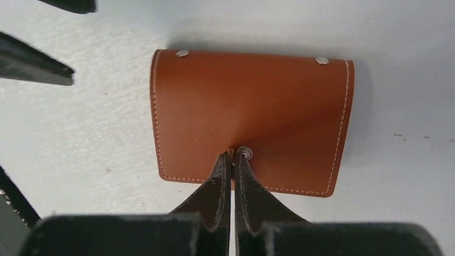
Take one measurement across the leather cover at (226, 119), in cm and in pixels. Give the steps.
Actual span ≈ 10.2 cm
Opposite edges: (153, 113), (346, 129)
Apparent span = √((346 - 153)² + (129 - 113)²) = 194 px
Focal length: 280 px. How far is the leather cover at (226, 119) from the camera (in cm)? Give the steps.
Distance from the camera = focal length × actual span / apparent span = 280 × 10.2 / 194 = 14.7 cm
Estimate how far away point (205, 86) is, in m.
0.144
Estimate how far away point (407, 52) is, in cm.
14.8
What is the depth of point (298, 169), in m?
0.155
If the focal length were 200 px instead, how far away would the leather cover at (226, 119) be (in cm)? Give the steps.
Distance from the camera = focal length × actual span / apparent span = 200 × 10.2 / 194 = 10.5 cm
